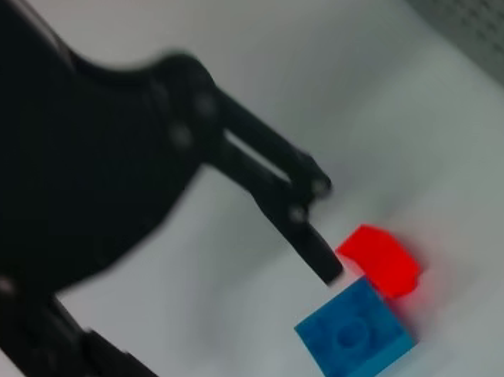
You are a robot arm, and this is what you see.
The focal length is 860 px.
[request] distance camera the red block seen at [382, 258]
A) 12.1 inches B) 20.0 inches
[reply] A)
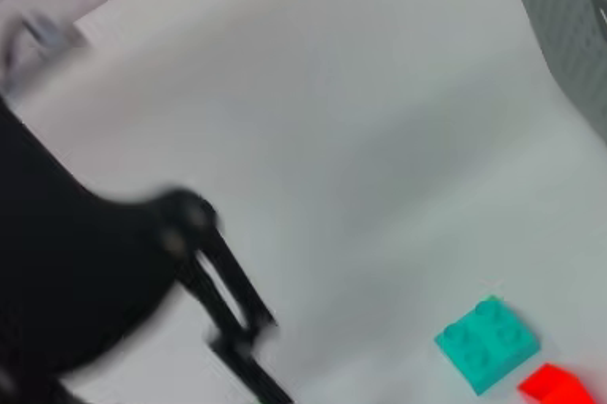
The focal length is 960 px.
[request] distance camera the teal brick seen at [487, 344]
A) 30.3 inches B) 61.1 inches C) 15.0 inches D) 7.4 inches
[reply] C)
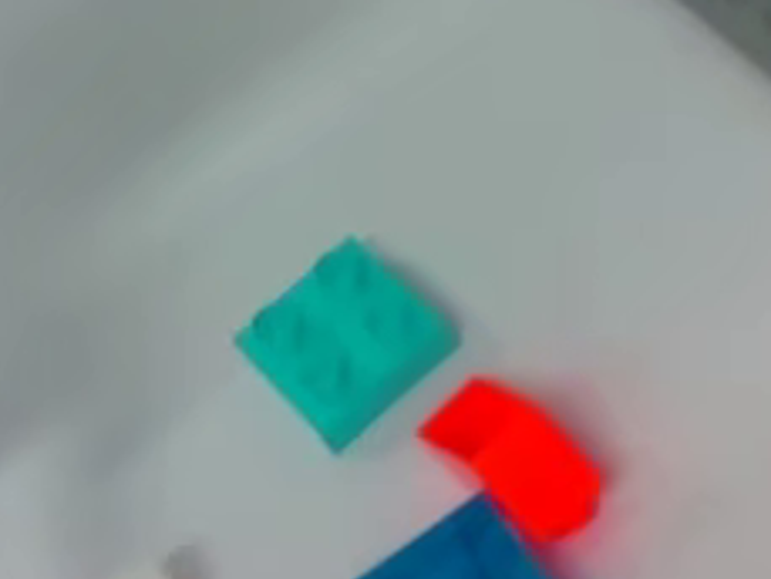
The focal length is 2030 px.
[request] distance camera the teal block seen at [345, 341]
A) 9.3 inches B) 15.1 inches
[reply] B)
